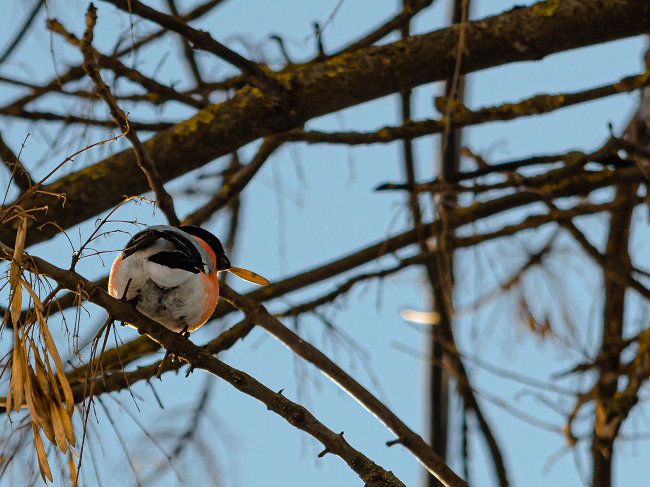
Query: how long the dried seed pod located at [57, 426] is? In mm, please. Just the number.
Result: 36
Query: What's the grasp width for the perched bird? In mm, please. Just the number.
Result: 85
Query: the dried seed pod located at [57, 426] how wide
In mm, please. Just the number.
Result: 7
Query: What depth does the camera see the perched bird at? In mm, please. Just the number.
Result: 836
